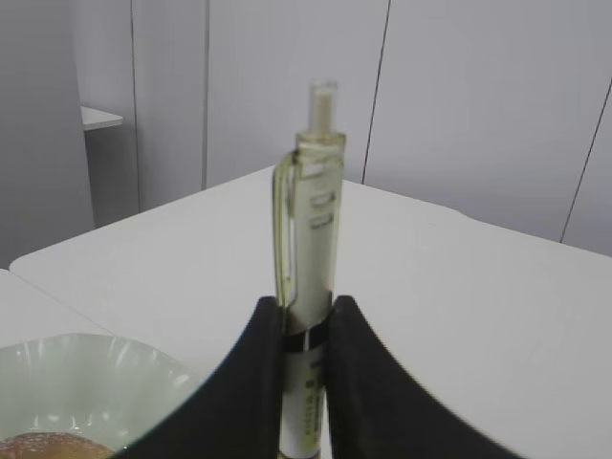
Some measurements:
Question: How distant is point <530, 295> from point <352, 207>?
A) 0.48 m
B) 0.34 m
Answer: B) 0.34 m

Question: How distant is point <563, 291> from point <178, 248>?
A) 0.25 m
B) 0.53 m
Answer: B) 0.53 m

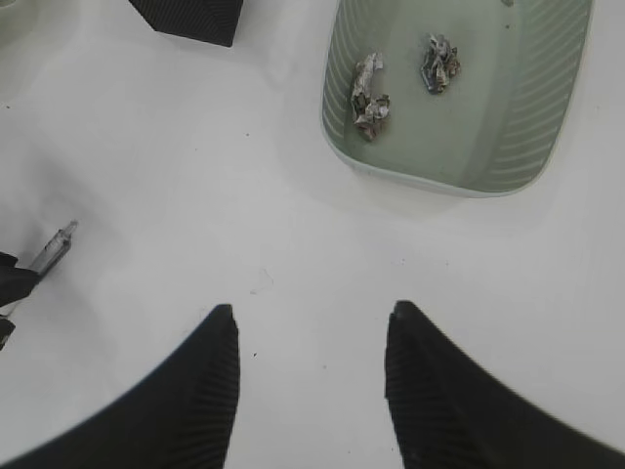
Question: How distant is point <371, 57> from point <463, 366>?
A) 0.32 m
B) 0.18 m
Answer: A) 0.32 m

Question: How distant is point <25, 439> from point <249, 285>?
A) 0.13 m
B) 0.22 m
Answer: B) 0.22 m

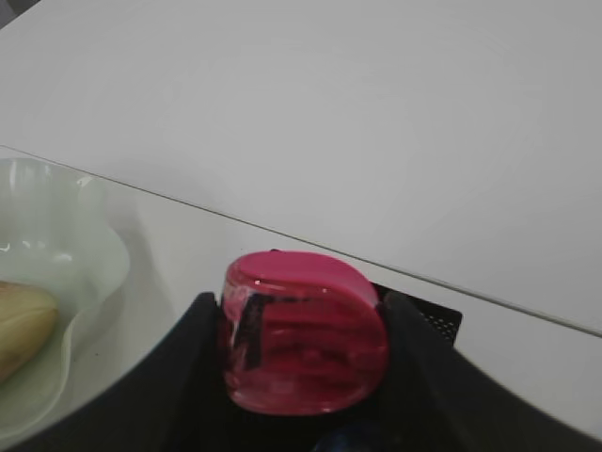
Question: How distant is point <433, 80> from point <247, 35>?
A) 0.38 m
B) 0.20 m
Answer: B) 0.20 m

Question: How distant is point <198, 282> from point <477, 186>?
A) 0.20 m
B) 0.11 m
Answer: A) 0.20 m

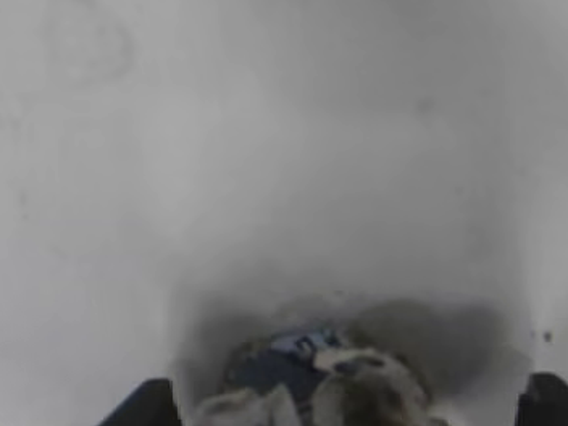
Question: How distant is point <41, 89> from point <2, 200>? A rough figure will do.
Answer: 0.02 m

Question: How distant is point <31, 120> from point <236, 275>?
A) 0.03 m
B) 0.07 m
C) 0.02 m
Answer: A) 0.03 m

